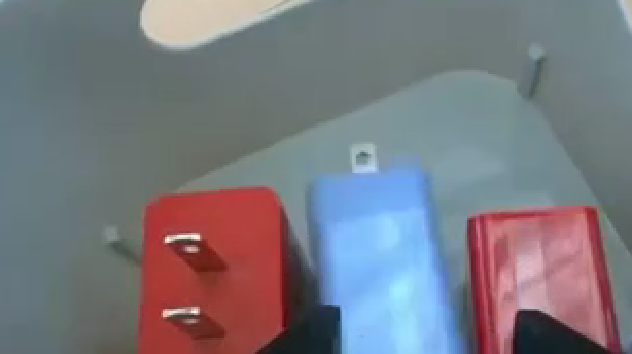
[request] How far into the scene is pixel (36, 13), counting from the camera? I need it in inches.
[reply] 5.5 inches.
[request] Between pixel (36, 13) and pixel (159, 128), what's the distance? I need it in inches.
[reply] 1.9 inches.
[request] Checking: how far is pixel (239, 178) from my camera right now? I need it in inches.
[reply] 7.9 inches.
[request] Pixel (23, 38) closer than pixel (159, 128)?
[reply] Yep.
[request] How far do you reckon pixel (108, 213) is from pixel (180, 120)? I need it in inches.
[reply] 1.2 inches.
